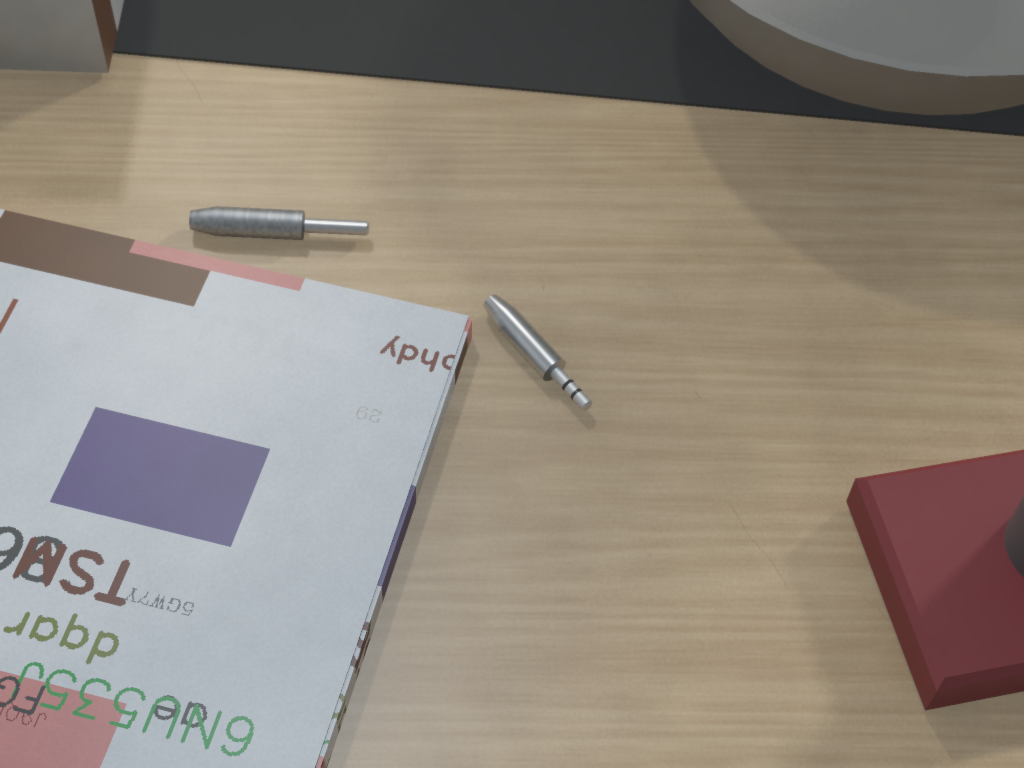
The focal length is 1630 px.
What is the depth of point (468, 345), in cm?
43.1
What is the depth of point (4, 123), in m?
0.47
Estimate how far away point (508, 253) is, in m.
0.45
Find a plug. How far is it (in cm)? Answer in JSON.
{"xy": [268, 223], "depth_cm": 44.4}
